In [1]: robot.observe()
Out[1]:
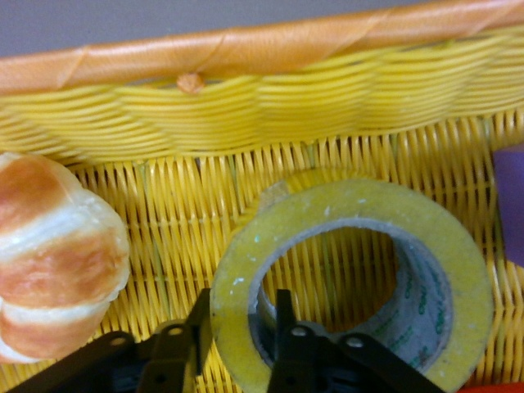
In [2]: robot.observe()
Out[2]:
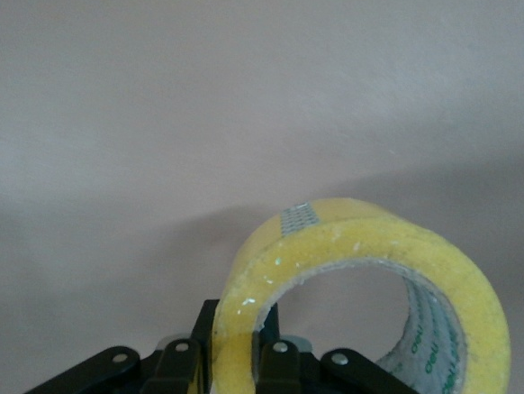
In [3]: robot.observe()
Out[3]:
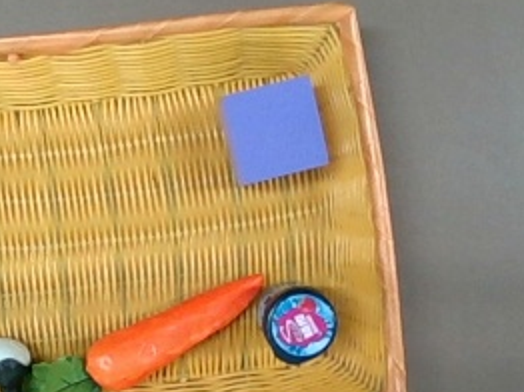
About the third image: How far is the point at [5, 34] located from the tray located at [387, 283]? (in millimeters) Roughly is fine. 331 mm
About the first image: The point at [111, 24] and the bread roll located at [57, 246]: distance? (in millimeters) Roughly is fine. 111 mm
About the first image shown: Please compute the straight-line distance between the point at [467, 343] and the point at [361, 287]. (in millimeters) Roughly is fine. 58 mm
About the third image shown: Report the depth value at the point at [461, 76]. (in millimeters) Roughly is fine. 603 mm
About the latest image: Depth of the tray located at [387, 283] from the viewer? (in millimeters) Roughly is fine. 526 mm
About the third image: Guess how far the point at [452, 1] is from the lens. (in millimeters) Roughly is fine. 603 mm
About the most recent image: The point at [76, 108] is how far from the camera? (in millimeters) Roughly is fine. 575 mm
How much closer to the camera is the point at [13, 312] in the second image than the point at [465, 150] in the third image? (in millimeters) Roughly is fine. 346 mm
